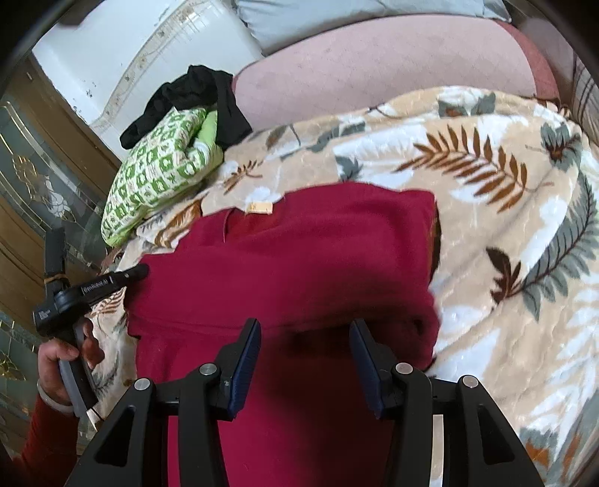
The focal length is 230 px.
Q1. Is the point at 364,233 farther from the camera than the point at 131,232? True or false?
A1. False.

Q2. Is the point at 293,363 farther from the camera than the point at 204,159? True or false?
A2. False.

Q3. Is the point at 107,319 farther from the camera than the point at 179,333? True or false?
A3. True.

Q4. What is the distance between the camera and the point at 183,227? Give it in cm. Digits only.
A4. 41.4

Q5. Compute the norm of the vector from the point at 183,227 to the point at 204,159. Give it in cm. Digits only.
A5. 14.9

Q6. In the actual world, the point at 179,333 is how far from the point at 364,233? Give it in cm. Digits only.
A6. 21.9

